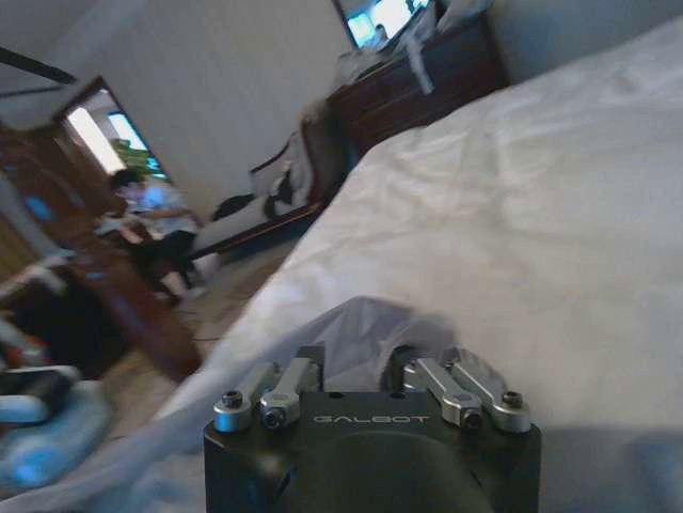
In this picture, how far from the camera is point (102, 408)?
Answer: ~2.15 meters
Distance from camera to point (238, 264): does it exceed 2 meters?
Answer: yep
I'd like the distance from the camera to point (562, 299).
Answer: ~0.41 meters
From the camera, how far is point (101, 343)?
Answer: ~3.22 meters
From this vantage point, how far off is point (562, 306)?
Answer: ~0.40 meters
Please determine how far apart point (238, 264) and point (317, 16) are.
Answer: ~2.16 meters
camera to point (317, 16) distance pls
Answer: ~3.21 meters
